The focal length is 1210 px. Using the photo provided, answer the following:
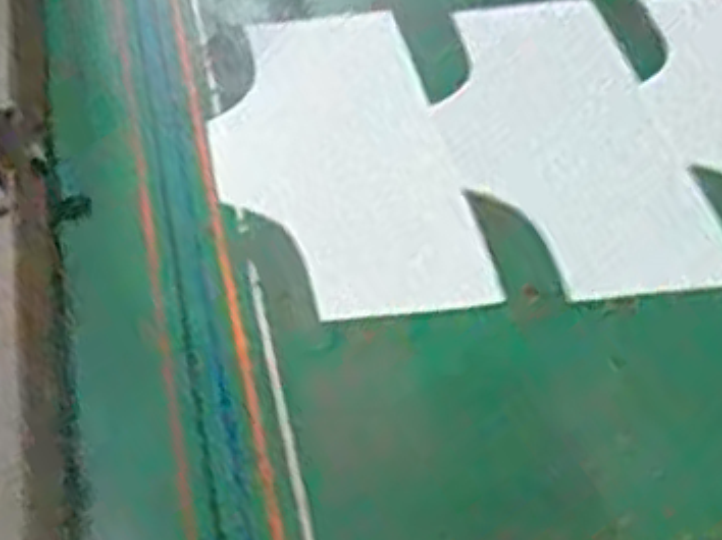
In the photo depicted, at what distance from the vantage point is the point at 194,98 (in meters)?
0.94

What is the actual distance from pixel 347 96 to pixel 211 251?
0.627ft

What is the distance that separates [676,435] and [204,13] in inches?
21.72

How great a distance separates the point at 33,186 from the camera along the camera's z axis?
86.7cm

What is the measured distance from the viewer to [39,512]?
68.5cm

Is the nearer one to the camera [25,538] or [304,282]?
[25,538]

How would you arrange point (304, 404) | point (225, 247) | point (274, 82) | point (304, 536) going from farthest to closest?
point (274, 82) → point (225, 247) → point (304, 404) → point (304, 536)

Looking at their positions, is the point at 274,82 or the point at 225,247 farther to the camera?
the point at 274,82

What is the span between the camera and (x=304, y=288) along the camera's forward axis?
0.78 meters

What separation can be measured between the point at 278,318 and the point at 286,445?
9.5cm

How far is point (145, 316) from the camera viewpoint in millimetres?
801

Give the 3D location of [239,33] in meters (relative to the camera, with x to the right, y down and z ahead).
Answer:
(-0.104, -0.200, 1.032)

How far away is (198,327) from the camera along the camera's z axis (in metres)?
0.79

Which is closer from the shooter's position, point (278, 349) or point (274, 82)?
point (278, 349)

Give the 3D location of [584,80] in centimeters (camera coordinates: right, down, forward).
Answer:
(17.6, -15.0, 97.5)

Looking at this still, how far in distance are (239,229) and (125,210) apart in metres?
0.10

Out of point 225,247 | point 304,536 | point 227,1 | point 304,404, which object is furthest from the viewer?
point 227,1

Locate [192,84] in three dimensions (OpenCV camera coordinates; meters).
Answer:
(-0.132, -0.145, 0.946)

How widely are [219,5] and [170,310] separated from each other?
1.188ft

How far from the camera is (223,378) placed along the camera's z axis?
2.456 ft

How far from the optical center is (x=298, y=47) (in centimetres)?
95.6

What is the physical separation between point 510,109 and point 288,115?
0.579 ft

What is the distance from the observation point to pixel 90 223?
869 mm
